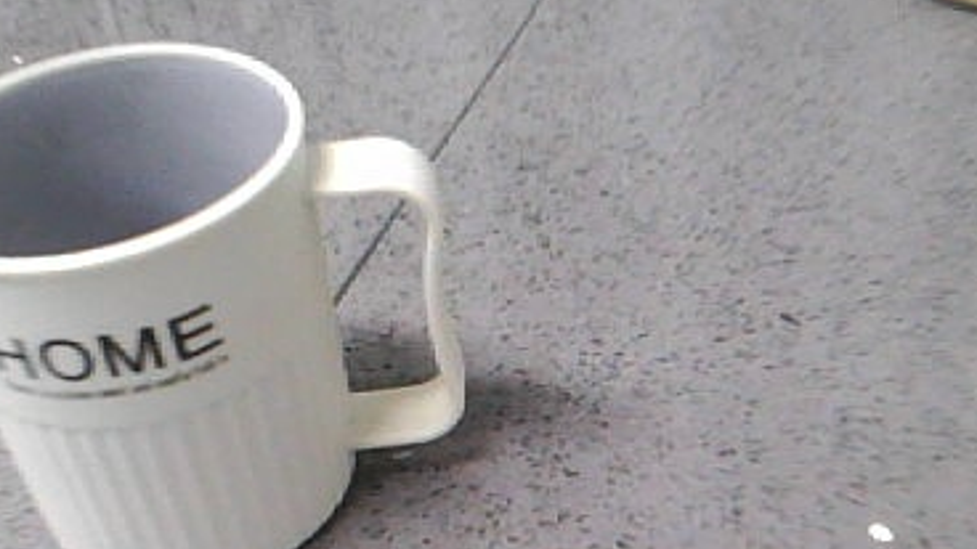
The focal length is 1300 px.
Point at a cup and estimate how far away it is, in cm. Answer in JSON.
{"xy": [104, 216], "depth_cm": 29.7}
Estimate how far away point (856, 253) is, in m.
0.360
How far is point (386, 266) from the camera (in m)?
0.380
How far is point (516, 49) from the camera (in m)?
0.472
